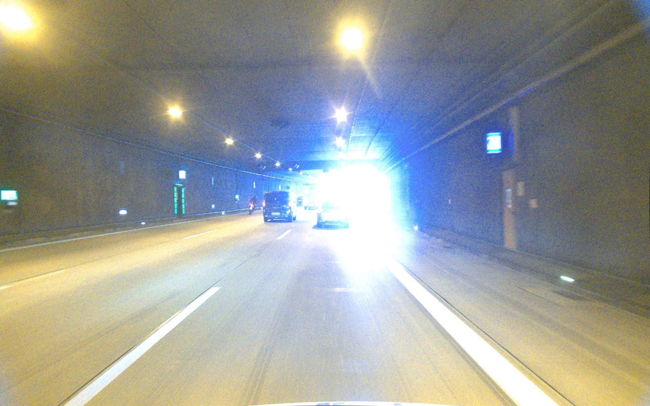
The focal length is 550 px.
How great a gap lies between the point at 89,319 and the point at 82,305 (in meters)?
0.94

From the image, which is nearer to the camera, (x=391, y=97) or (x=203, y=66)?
(x=203, y=66)

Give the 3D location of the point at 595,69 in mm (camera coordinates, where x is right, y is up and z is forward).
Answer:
(5222, 2439, 10753)

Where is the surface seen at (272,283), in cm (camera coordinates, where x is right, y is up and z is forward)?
(-107, -147, 1005)

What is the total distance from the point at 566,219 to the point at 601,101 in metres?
2.83

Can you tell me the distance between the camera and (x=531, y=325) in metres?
6.74

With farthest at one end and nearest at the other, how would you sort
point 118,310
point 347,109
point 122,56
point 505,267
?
point 347,109 → point 122,56 → point 505,267 → point 118,310

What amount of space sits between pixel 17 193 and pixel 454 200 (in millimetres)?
16667

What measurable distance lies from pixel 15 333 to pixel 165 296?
251 centimetres

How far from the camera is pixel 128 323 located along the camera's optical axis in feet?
22.0

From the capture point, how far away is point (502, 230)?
55.1ft

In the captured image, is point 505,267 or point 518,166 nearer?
point 505,267

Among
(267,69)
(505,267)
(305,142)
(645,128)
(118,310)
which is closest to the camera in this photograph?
(118,310)

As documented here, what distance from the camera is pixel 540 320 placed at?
7.02 metres

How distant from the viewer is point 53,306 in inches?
310

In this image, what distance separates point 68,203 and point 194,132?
8157 mm

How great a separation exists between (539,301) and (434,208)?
1958 centimetres

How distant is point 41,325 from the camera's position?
6652mm

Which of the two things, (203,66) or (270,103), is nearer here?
(203,66)

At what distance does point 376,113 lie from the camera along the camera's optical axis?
958 inches

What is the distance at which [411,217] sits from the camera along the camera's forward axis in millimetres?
36695

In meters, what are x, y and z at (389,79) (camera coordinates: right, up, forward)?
(1.90, 3.66, 17.50)

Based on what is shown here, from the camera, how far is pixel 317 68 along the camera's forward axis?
593 inches
